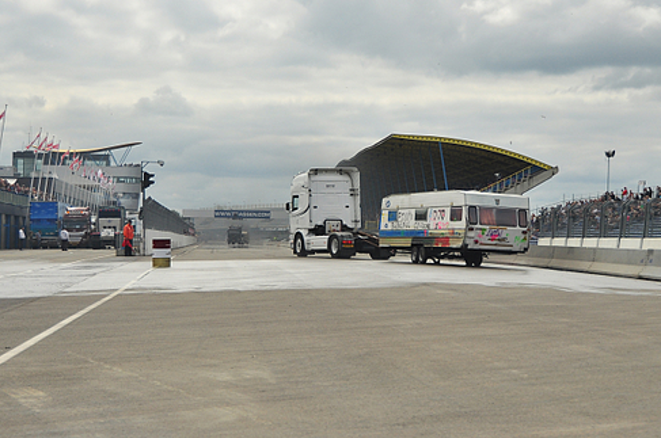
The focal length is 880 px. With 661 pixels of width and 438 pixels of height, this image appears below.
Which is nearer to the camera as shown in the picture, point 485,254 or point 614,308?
point 614,308

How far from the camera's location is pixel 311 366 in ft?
27.6

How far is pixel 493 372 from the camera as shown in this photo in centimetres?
801

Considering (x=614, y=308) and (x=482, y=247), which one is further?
(x=482, y=247)

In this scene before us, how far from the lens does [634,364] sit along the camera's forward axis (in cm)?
839

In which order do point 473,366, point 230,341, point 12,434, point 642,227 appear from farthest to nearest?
point 642,227, point 230,341, point 473,366, point 12,434

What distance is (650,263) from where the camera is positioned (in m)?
24.7

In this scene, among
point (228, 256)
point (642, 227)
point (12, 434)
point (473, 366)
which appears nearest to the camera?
point (12, 434)

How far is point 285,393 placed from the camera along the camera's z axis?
7.10 metres

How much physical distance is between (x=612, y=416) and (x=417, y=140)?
7097 centimetres

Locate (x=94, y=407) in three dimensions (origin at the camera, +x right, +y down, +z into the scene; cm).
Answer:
(-175, 140, 666)

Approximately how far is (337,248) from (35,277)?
16.9 metres

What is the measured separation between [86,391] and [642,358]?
17.3 feet

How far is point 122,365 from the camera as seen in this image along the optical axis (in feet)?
28.2

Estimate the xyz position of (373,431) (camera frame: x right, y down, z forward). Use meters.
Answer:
(0.29, 1.40, 5.82)

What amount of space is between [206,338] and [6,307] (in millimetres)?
5898

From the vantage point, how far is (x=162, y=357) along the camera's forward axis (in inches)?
358

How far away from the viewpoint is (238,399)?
688 cm

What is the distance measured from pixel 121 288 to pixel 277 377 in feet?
40.1

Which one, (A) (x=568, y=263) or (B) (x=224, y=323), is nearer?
(B) (x=224, y=323)

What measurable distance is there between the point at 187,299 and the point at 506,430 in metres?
11.1

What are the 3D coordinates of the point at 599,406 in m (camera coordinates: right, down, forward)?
(1.99, 1.39, 6.50)

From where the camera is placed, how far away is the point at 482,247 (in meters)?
30.2
